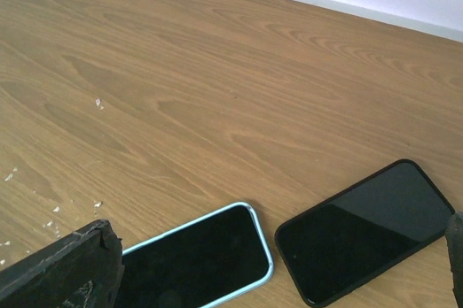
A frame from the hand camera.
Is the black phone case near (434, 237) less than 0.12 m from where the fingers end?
no
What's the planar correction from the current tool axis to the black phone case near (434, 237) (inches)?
right: 5.0 in and down: 5.7 in
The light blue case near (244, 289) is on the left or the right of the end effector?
left
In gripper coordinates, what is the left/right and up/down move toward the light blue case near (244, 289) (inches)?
left: 1.3 in and down: 7.1 in
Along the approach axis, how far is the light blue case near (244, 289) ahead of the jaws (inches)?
~4.8 in
